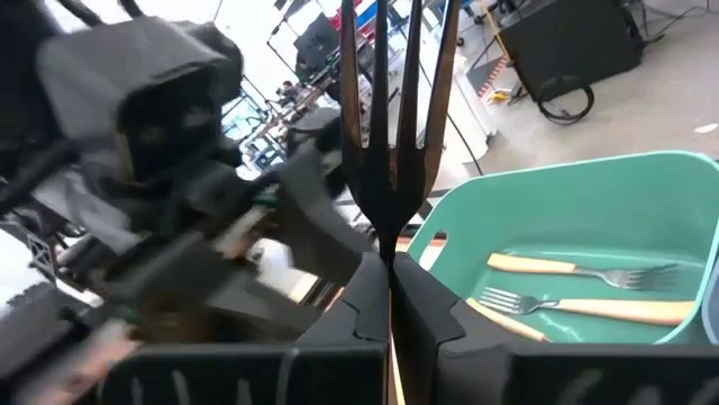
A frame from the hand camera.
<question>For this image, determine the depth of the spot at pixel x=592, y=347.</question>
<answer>Looks like 3.7 centimeters.</answer>
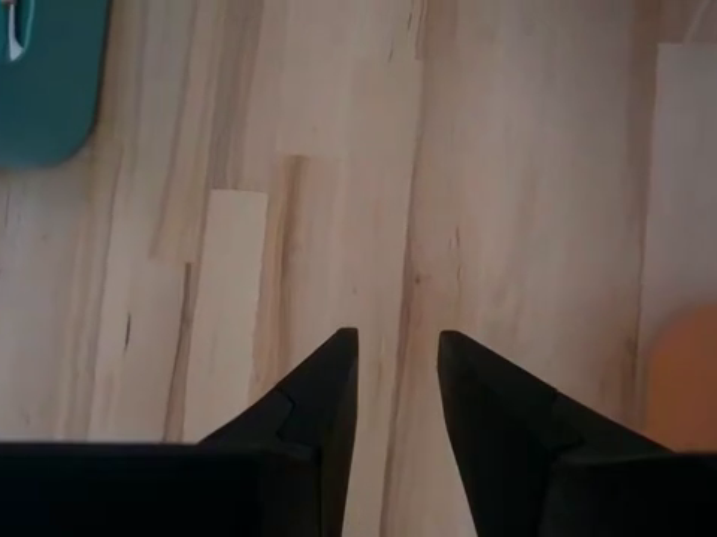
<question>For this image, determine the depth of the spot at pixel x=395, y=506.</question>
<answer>Looks like 29.4 centimeters.</answer>
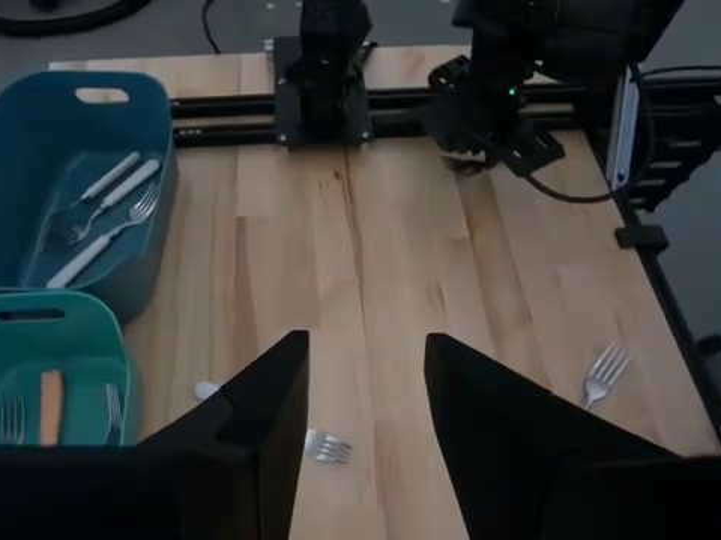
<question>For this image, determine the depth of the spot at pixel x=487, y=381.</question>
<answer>Looks like 8.0 centimeters.</answer>
